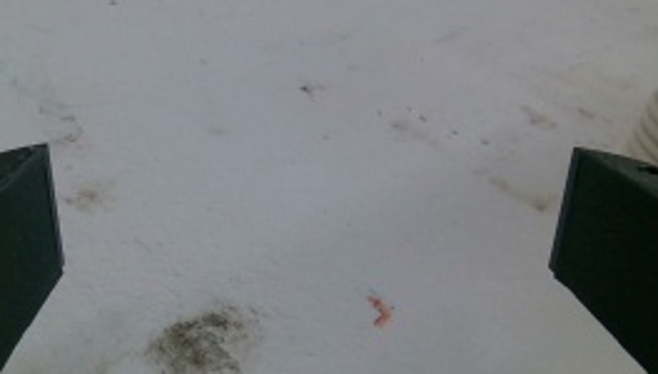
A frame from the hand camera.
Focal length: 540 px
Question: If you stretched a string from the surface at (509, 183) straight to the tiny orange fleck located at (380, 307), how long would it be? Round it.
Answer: 0.09 metres

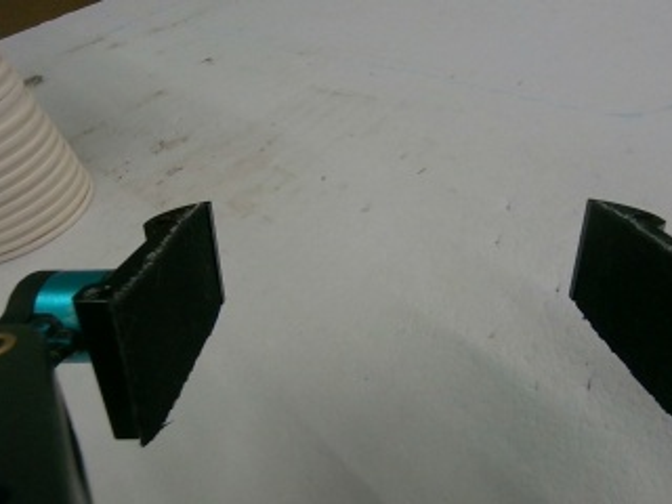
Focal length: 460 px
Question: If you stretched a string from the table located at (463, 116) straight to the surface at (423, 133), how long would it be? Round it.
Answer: 0.02 metres

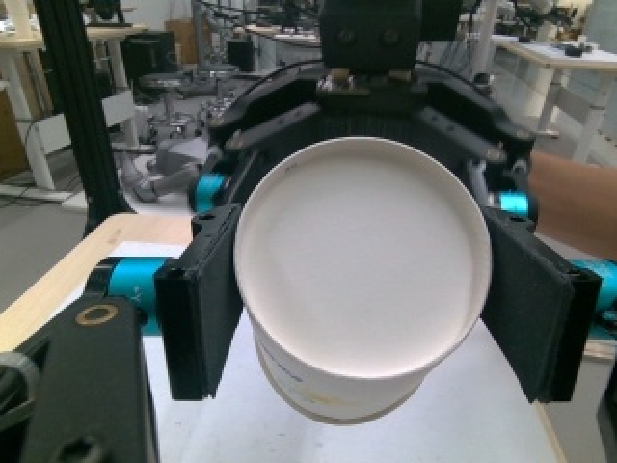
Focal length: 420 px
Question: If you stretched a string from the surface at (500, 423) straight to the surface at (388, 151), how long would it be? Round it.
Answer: 0.36 metres

